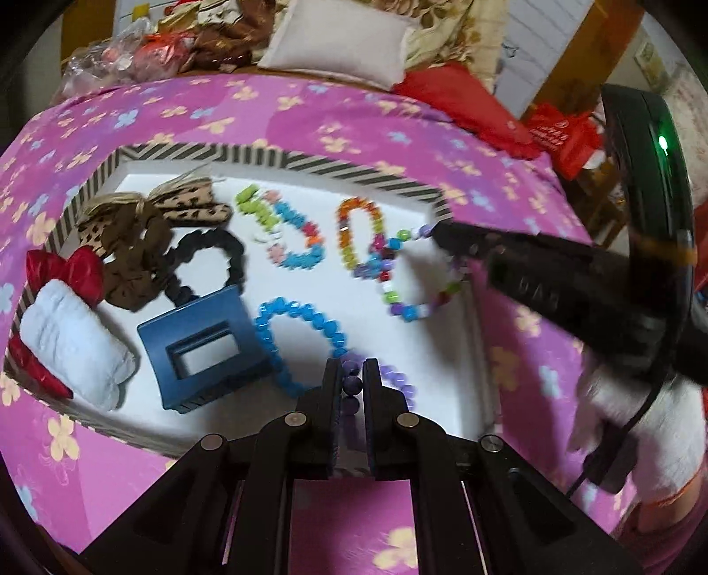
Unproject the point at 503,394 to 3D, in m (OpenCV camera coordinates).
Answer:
(0.123, 0.080, 0.191)

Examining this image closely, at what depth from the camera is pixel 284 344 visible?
16.3cm

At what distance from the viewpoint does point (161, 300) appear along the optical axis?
149mm

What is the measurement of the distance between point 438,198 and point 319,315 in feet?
0.537

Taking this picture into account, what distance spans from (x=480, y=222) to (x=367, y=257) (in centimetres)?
18.0

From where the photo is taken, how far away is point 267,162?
0.683 feet

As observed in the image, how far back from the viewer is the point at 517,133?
1.621ft

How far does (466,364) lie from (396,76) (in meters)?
0.784

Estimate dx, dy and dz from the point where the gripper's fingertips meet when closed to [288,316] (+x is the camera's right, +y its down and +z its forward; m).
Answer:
(-0.043, -0.023, 0.042)

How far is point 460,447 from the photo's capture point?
0.213ft

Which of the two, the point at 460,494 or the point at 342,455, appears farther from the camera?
the point at 342,455

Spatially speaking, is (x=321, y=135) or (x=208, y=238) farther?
(x=321, y=135)

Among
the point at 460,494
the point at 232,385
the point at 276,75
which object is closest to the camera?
the point at 460,494

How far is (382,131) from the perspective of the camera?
35.0cm

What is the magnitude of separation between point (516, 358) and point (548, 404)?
63mm

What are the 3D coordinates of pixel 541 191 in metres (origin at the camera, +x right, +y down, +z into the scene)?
(0.417, -0.236, 0.470)

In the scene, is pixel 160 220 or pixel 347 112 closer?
pixel 160 220

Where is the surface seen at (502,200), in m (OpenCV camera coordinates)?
(0.230, -0.150, 0.359)

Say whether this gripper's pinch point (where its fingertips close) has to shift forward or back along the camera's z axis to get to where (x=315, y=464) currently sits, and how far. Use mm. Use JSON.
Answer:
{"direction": "back", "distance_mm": 68}

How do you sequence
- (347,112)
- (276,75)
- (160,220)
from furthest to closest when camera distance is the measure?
(276,75), (347,112), (160,220)

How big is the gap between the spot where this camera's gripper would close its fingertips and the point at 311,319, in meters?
0.054

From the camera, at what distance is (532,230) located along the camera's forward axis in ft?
1.139

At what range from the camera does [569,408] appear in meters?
0.203

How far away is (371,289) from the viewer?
202 millimetres

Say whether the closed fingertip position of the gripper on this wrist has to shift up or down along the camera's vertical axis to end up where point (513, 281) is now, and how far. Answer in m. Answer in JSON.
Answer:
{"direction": "up", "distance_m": 0.041}

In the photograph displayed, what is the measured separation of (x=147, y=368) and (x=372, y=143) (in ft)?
1.151
